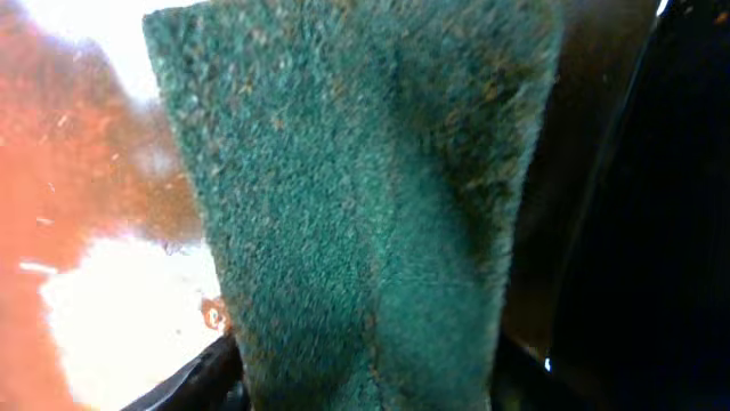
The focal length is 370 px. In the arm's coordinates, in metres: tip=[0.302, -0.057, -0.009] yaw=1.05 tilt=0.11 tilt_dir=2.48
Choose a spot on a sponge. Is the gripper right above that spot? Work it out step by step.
Sponge: pixel (354, 106)
Going straight down, the gripper lands at: (363, 337)
Error right in the image ≈ -0.002 m
Error up in the image ≈ 0.060 m
Image right, in the arm's axes = (cos(yaw), sin(yaw)) = (cos(1.05), sin(1.05)) = (0.498, 0.867)
Image up, in the arm's axes = (-sin(yaw), cos(yaw)) = (-0.867, 0.498)
Move = error right · image right + error up · image up = -0.002 · (0.498, 0.867) + 0.060 · (-0.867, 0.498) = (-0.053, 0.028) m
Goal = tip + move = (0.302, -0.057) + (-0.053, 0.028) = (0.249, -0.029) m
Length of the move = √((-0.053)² + 0.028²) = 0.060 m
Lined up (within 0.02 m)? 0.060 ≥ 0.02, so no
